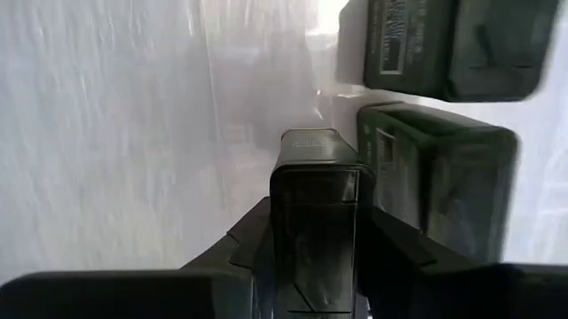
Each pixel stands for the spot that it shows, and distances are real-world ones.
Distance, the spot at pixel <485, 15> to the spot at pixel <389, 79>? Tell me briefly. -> Roughly 4.9 centimeters.
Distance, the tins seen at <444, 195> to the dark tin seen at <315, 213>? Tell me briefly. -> Roughly 4.7 centimeters.
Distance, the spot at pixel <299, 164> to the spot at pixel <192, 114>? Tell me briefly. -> Roughly 11.3 centimeters.
